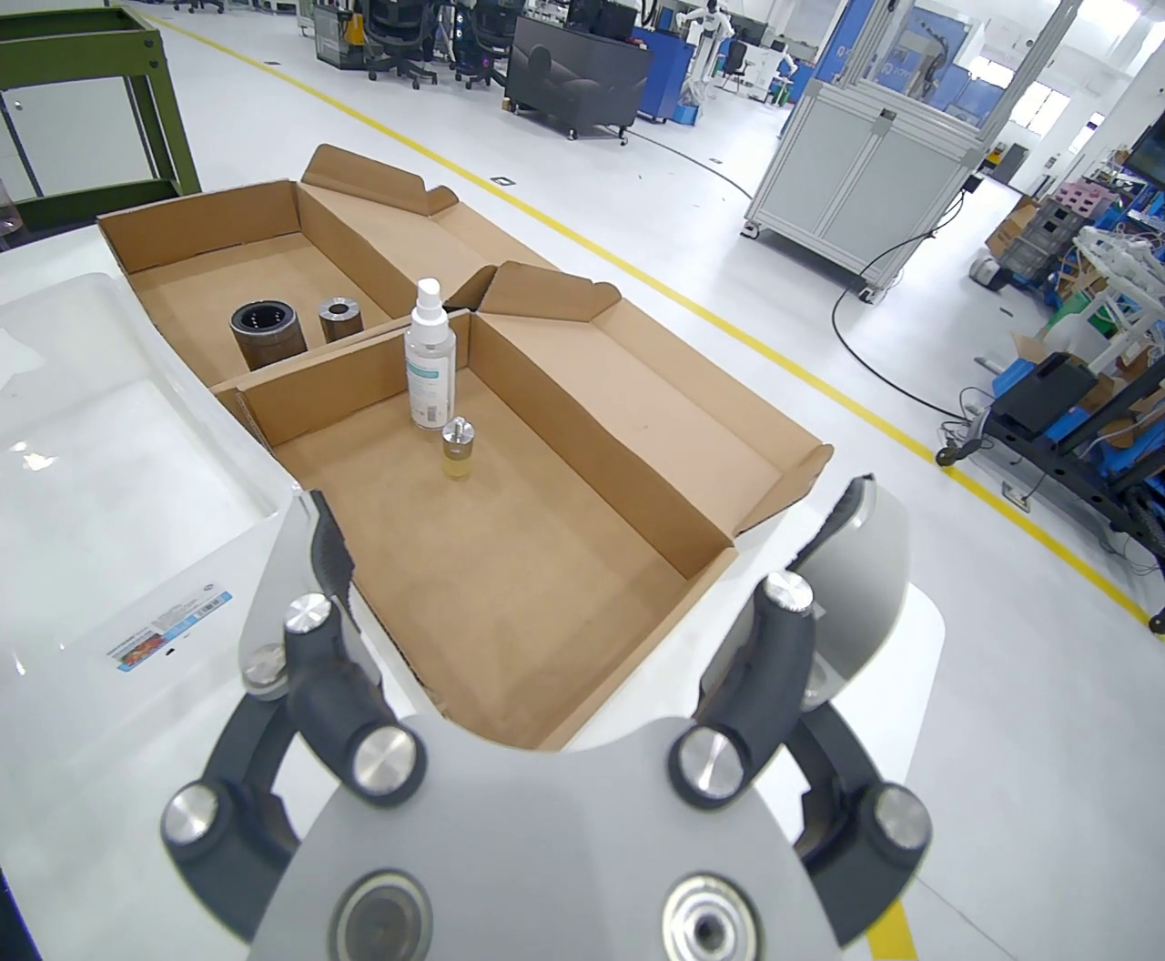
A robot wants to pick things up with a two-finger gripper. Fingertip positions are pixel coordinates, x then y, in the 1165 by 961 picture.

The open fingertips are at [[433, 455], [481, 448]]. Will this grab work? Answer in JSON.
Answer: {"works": true}

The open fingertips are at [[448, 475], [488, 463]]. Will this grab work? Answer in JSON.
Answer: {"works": false, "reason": "slips"}

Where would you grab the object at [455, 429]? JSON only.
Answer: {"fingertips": [[430, 450], [485, 452]]}

